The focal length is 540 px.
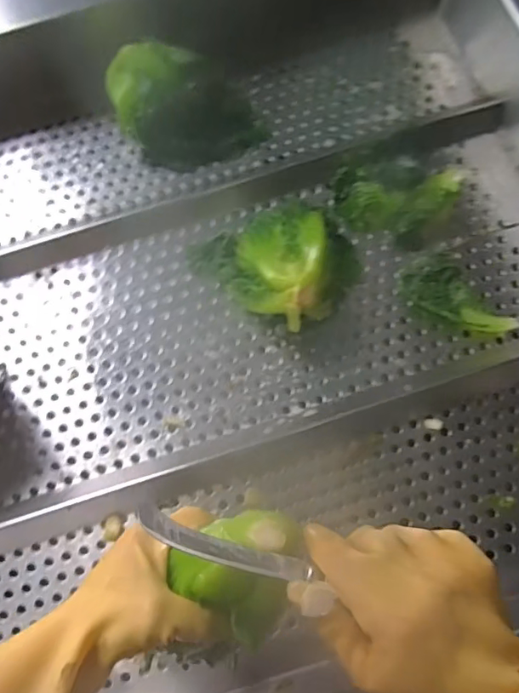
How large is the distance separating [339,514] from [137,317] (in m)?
0.331

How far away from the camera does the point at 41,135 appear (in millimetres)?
749

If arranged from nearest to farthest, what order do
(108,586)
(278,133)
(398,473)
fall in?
1. (108,586)
2. (398,473)
3. (278,133)

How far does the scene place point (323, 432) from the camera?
1.973 ft

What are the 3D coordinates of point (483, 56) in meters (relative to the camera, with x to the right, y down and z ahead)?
(0.286, -0.369, 0.793)

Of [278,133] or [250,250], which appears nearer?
[250,250]

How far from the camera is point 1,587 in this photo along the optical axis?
1.726ft

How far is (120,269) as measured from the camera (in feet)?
2.234

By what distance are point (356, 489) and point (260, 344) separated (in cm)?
19.9

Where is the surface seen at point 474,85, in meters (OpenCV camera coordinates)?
(0.272, -0.329, 0.782)

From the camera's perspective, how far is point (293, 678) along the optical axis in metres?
0.483

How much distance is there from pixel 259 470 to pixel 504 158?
20.11 inches

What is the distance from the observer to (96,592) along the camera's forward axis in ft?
1.092

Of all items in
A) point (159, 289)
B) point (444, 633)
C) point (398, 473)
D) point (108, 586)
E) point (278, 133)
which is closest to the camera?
point (444, 633)

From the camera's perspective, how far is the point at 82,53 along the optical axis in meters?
0.769

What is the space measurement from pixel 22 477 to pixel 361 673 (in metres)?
0.428

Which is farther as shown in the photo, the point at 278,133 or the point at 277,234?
the point at 278,133

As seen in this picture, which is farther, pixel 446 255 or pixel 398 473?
pixel 446 255

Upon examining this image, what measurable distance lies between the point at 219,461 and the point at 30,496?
0.216 m

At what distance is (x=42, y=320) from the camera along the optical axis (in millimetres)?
640

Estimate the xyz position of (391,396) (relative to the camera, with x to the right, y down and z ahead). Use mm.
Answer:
(146, 59, 620)

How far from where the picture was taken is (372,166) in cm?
72.4

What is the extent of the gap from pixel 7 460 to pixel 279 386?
32.3cm
